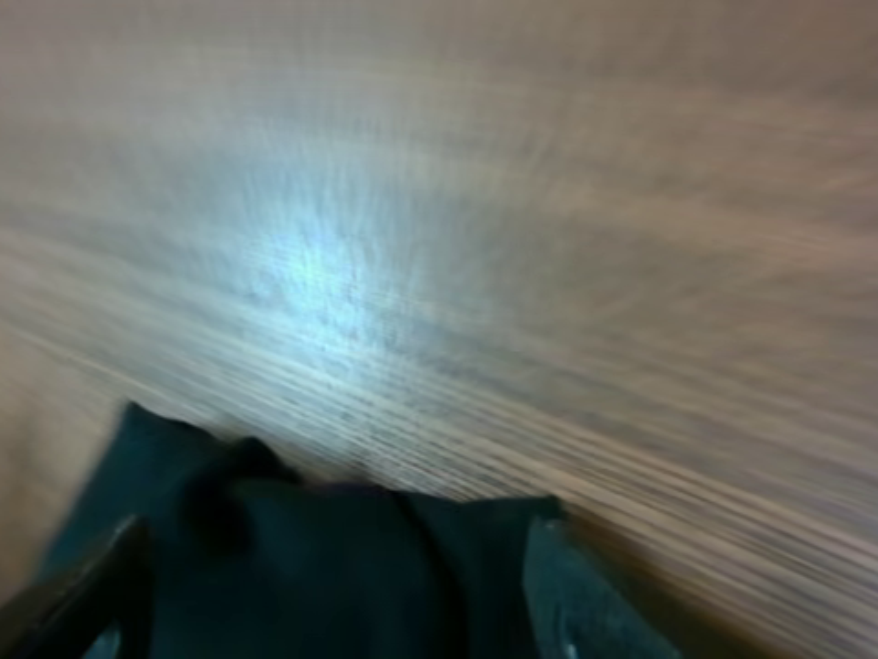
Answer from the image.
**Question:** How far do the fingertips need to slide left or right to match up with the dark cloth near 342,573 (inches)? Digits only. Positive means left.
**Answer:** 0.1

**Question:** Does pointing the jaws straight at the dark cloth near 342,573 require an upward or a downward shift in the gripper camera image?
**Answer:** down

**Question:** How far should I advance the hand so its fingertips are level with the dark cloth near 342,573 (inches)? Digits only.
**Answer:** 1.5

